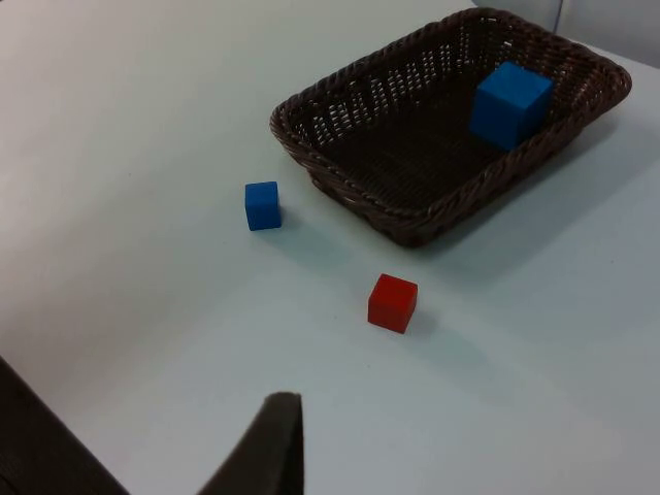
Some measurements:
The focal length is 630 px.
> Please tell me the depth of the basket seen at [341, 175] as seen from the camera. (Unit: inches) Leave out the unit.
19.5
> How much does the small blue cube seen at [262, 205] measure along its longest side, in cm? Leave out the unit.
4.0
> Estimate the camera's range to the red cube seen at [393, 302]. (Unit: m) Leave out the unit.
0.455
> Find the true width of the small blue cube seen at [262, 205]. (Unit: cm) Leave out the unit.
2.8
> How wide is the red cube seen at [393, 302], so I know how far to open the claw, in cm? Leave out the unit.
3.4
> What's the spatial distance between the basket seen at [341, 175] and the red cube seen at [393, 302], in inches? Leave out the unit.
4.4
